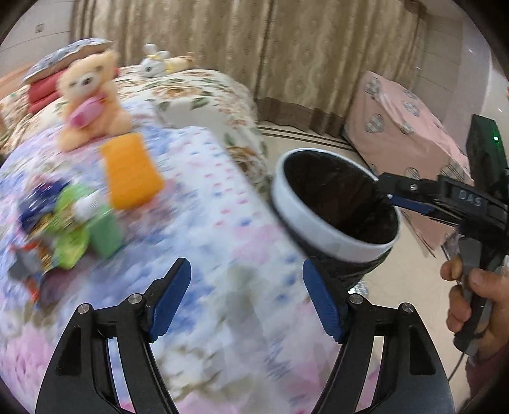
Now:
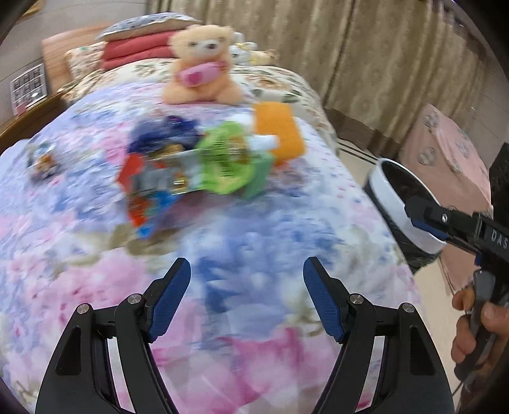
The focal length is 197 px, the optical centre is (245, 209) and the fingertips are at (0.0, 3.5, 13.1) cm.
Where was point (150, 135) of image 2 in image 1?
[24, 215]
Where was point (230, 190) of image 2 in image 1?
[76, 261]
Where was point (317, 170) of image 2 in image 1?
[194, 195]
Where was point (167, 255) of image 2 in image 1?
[54, 326]
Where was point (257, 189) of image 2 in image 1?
[115, 245]
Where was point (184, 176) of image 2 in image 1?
[49, 251]
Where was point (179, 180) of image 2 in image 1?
[44, 257]
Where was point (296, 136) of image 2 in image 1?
[146, 172]
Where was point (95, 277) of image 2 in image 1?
[24, 347]
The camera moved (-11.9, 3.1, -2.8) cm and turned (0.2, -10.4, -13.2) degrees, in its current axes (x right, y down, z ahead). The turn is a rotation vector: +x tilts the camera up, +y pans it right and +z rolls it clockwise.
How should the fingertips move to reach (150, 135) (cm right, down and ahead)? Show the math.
Match in image 1: (24, 215)
Lens distortion: too large to triangulate
Depth ~ 18.7 cm
Right of the camera ~ -10.4 cm
Down from the camera ~ -8.0 cm
From the fingertips = (right, down, depth) - fingertips = (-10.4, -8.0, 18.7) - (0.0, 3.5, 13.1) = (-10.4, -11.5, 5.6) cm
Between the fingers? no
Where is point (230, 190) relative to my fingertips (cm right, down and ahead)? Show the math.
Match in image 1: (76, 261)
Lens distortion: too large to triangulate
Depth ~ 17.2 cm
Right of the camera = (x - centre x) * depth / focal length = (230 - 245) * 17.2 / 197 = -1.3 cm
Down from the camera = (y - centre y) * depth / focal length = (190 - 209) * 17.2 / 197 = -1.7 cm
From the fingertips = (right, down, depth) - fingertips = (-1.3, -1.7, 17.2) - (0.0, 3.5, 13.1) = (-1.3, -5.2, 4.1) cm
Between the fingers? no
